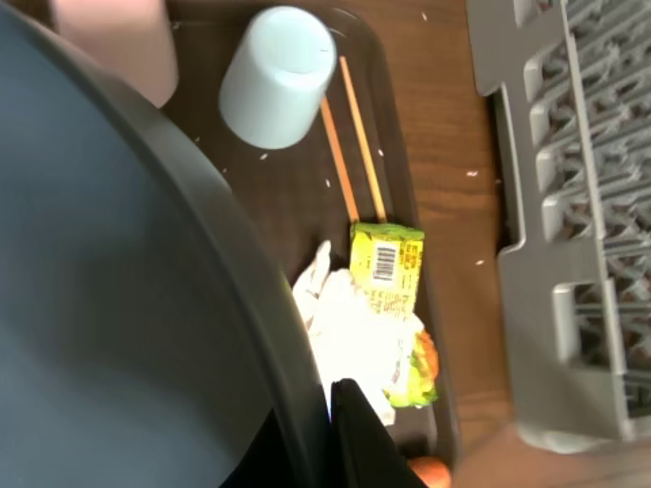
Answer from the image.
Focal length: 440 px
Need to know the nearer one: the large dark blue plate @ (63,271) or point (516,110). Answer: The large dark blue plate @ (63,271)
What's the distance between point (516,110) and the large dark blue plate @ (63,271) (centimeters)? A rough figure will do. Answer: Around 38 cm
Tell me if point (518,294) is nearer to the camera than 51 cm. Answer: Yes
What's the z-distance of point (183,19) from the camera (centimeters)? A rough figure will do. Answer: Around 34 cm
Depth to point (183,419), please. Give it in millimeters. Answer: Around 117 mm
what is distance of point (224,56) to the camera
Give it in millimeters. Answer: Around 345 mm
